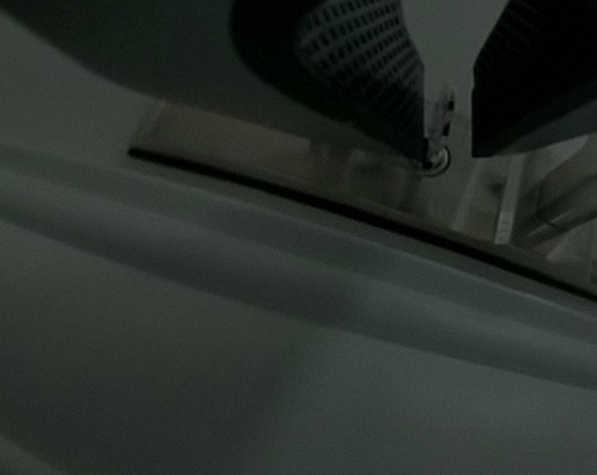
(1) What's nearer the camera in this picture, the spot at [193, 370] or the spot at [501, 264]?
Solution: the spot at [193, 370]
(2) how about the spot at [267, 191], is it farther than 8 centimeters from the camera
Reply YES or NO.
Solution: YES
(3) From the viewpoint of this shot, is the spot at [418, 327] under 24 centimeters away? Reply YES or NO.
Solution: YES
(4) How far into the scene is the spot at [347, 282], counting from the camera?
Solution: 11 centimeters
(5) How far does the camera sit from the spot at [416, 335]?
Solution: 10 centimeters
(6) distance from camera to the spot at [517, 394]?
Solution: 8 centimeters
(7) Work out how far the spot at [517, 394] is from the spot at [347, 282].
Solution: 7 centimeters
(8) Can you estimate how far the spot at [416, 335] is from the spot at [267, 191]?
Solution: 9 centimeters
